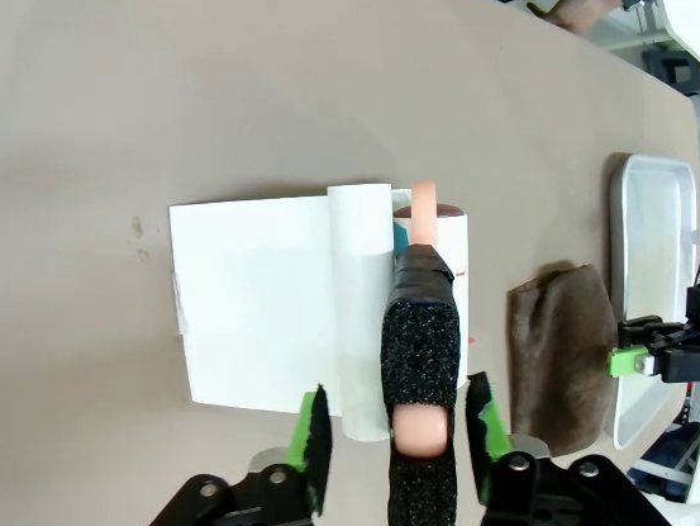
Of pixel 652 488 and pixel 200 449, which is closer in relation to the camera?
pixel 200 449

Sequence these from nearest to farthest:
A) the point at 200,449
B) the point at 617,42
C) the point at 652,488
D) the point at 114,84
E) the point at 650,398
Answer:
the point at 114,84, the point at 200,449, the point at 650,398, the point at 617,42, the point at 652,488

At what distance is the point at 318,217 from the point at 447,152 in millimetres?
155

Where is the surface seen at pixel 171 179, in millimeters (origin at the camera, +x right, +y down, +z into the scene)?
(-90, -42, 217)

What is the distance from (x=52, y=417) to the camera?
190mm

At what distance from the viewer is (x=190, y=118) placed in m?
0.22

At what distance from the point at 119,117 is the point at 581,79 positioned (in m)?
0.43

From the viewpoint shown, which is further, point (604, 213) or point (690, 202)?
point (690, 202)

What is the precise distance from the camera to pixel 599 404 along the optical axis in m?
0.37

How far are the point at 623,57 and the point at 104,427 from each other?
3167 millimetres

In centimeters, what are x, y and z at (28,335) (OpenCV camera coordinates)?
(-15.6, 3.5, 18.3)

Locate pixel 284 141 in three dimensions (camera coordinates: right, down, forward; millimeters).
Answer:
(-37, -67, 248)

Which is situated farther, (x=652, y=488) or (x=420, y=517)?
(x=652, y=488)

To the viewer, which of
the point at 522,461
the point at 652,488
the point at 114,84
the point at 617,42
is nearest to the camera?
the point at 522,461

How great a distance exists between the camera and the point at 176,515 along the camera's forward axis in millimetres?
85

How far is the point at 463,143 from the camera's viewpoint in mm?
320

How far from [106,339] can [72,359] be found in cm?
2.1

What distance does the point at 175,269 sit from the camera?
22.0 cm

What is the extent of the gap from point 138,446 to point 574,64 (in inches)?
19.33

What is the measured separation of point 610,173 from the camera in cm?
44.8

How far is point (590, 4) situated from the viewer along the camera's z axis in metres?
0.45

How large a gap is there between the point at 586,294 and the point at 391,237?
27.5 centimetres

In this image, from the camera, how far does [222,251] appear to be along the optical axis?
0.21 m
